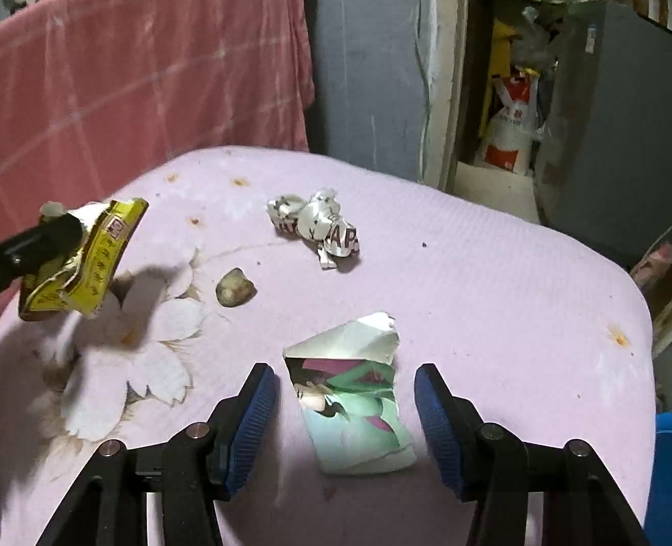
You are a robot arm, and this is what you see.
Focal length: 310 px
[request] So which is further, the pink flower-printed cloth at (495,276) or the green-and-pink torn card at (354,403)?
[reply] pink flower-printed cloth
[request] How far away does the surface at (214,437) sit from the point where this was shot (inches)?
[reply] 2.8
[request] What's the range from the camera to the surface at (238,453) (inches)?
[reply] 2.8
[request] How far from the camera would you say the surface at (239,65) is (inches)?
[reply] 13.8
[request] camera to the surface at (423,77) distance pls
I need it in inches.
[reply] 18.2
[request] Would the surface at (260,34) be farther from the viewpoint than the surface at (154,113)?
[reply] Yes
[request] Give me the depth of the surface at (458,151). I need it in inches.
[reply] 25.5
